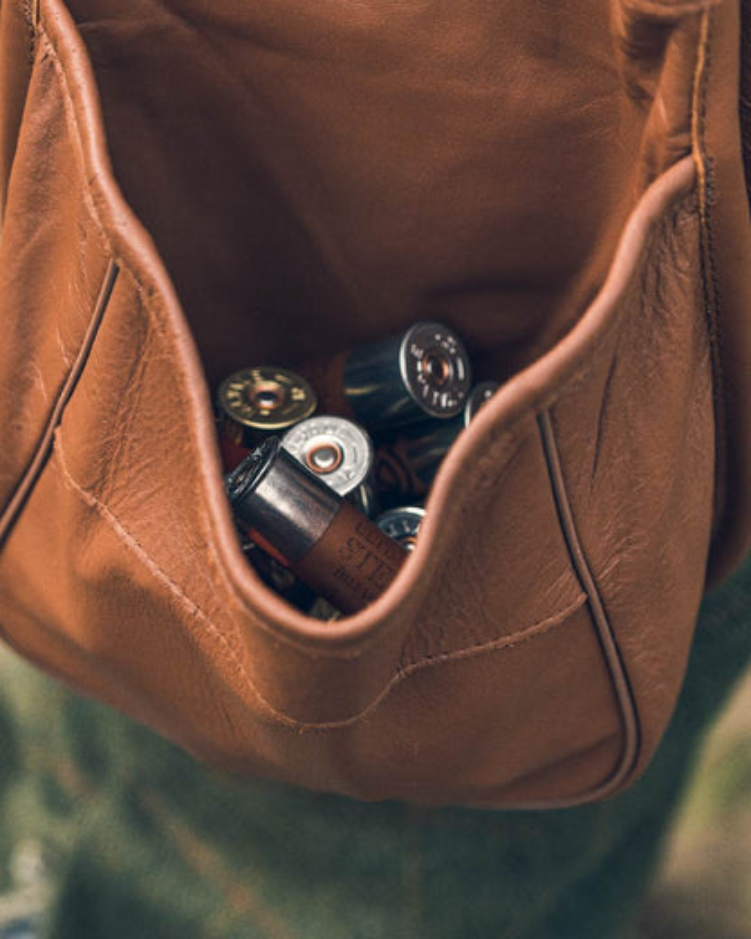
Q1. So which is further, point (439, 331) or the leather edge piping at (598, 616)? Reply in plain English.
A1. For point (439, 331) versus the leather edge piping at (598, 616), the deeper object is point (439, 331).

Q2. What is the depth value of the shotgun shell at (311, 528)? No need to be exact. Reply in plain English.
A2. The camera sees the shotgun shell at (311, 528) at a depth of 14 in.

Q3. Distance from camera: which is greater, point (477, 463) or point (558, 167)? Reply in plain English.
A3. Comparing point (558, 167) and point (477, 463), the more distant object is point (558, 167).

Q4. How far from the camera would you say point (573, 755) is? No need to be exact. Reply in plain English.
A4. Measured from the camera, point (573, 755) is 16 in away.

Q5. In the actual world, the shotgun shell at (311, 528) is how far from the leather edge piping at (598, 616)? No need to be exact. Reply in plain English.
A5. The distance of the shotgun shell at (311, 528) from the leather edge piping at (598, 616) is about 3 in.

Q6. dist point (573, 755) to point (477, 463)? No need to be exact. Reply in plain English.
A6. The distance from point (573, 755) to point (477, 463) is 5 in.

